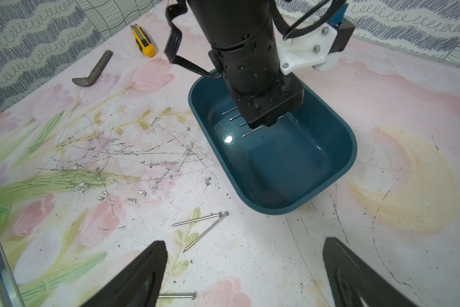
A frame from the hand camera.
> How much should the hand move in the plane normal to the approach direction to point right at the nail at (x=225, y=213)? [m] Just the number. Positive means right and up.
(-0.027, -0.103)
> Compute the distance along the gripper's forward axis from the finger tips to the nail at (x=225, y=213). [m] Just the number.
0.125
